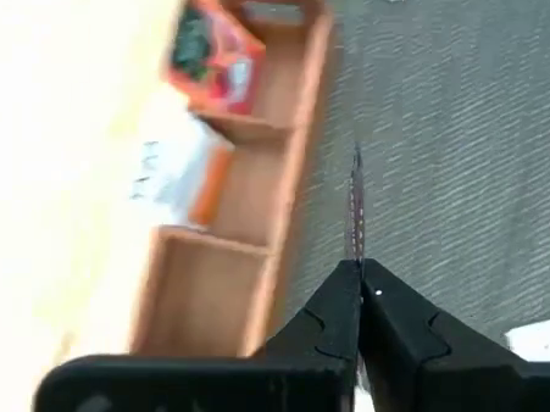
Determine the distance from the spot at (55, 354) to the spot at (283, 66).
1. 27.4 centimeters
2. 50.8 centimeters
1
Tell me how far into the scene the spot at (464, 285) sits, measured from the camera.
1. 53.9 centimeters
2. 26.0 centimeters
2
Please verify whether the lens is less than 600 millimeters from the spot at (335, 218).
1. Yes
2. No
1
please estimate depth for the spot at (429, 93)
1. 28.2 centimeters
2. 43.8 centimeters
1
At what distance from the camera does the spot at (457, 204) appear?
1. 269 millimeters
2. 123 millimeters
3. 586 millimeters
1
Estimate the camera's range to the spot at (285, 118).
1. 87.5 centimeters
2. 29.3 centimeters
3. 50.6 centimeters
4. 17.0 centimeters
2
